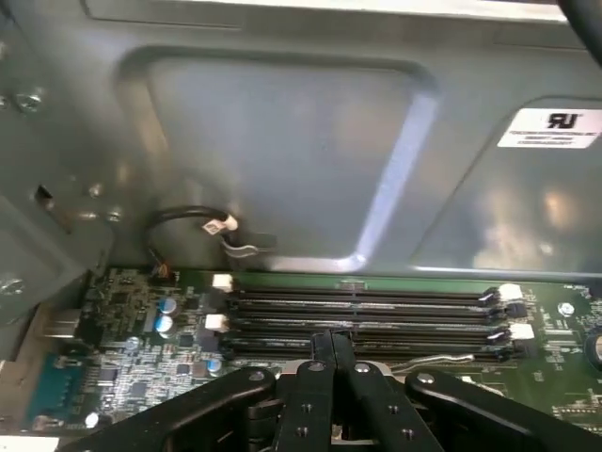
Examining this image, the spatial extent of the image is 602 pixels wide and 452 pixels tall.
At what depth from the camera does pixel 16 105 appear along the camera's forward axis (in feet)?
0.336

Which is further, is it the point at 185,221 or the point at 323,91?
the point at 185,221

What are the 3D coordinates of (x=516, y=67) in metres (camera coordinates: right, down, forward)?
(0.056, -0.042, 0.096)

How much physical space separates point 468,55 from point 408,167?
0.148ft

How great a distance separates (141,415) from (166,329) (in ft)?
0.323

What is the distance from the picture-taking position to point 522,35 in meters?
0.088

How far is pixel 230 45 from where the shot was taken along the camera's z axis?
3.67 inches

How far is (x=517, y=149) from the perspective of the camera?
12.2 cm

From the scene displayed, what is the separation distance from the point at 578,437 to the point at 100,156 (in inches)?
5.99

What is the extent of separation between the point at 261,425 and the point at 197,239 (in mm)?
99

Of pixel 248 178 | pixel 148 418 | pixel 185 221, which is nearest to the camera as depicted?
pixel 148 418

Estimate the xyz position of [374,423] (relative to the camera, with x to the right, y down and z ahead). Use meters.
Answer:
(0.017, 0.044, 0.084)

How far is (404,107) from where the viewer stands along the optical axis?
111mm

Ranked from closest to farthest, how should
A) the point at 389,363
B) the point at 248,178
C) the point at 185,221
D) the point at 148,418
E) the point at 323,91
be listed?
1. the point at 148,418
2. the point at 323,91
3. the point at 248,178
4. the point at 185,221
5. the point at 389,363

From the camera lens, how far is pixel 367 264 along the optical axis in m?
0.198

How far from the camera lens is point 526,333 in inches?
6.92

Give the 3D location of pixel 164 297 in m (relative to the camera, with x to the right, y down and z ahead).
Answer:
(-0.072, 0.035, 0.194)

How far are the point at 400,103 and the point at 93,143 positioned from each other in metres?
0.099

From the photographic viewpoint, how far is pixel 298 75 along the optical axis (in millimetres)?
103

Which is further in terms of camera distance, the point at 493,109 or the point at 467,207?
the point at 467,207

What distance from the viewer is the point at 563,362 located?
0.188 metres

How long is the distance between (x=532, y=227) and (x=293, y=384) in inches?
5.08

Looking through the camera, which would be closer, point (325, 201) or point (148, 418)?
point (148, 418)
